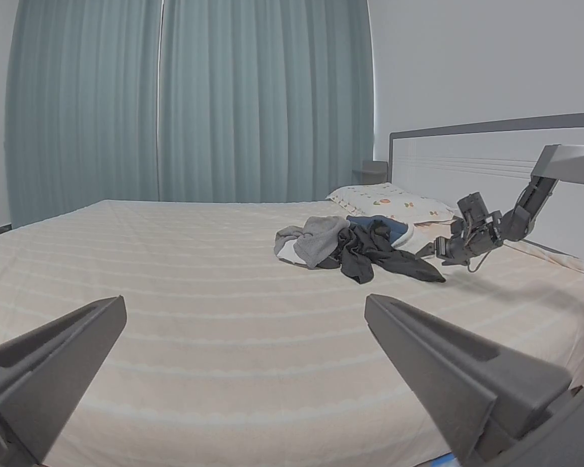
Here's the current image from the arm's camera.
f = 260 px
What's the distance from my viewpoint to the spot at [172, 111]?
(a) 5.4 feet
(b) 3.1 feet
Answer: a
Tell which is farther away: the spot at [300, 219] or the spot at [156, 135].
(a) the spot at [300, 219]
(b) the spot at [156, 135]
Answer: b
How far into the scene is the spot at [409, 176], counting from the camera?
(a) 7.7 feet
(b) 5.0 feet
Answer: b
Between the spot at [72, 303] and the spot at [264, 71], what's closest to the camera?
(a) the spot at [72, 303]
(b) the spot at [264, 71]
Answer: a
Please give distance of the spot at [264, 71] from the spot at [409, 176].
(a) 2.6 feet
(b) 4.1 feet
Answer: b
Give the depth of the spot at [20, 56] relative to the camera.
(a) 3.9 feet
(b) 2.7 feet
Answer: a
